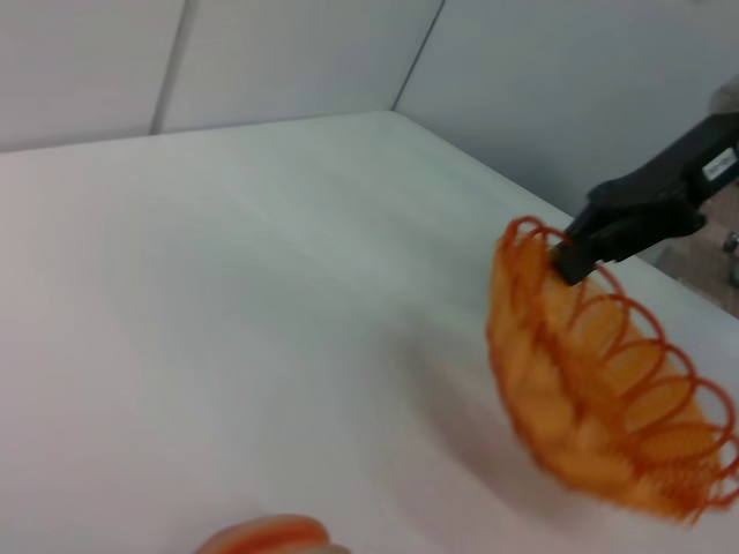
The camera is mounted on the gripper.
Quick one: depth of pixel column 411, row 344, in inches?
Looks like 16.5 in.
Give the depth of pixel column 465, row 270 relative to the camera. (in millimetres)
Around 540 mm.
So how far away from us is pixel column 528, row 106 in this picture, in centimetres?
Its depth is about 76.0 cm.
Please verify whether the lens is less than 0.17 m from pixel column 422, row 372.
nope
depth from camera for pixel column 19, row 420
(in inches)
It's 10.3 in away.
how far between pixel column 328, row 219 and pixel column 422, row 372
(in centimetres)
Best guess: 15.9 cm.
